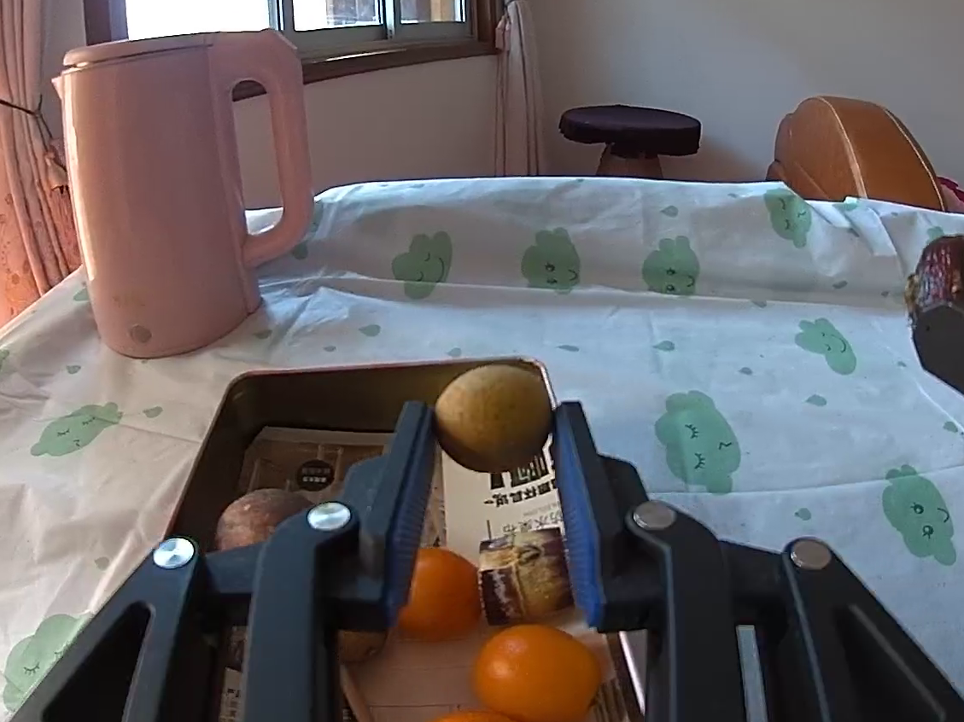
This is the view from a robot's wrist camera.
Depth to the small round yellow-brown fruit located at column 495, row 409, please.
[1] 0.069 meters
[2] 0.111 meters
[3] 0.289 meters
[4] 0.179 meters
[2]

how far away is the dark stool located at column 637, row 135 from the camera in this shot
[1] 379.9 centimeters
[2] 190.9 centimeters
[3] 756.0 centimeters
[2]

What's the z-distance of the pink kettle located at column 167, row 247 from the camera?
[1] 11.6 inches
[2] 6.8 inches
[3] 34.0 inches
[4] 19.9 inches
[1]

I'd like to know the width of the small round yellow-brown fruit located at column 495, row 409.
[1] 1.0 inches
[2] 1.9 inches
[1]

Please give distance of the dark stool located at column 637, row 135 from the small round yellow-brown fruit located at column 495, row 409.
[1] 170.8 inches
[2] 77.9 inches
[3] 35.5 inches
[2]

